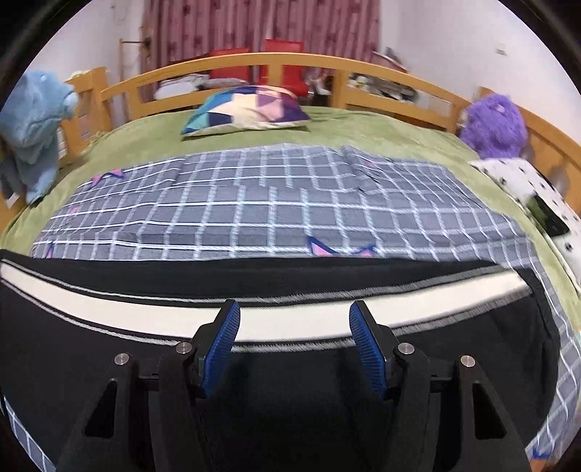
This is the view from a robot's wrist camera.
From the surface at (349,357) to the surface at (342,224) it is 16.9 cm.
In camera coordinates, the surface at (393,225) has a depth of 28.5 cm.
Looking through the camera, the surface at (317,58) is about 64.7 cm away.
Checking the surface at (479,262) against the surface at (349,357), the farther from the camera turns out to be the surface at (479,262).
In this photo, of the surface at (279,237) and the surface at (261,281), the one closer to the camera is the surface at (261,281).
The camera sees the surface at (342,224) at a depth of 27.8 cm.
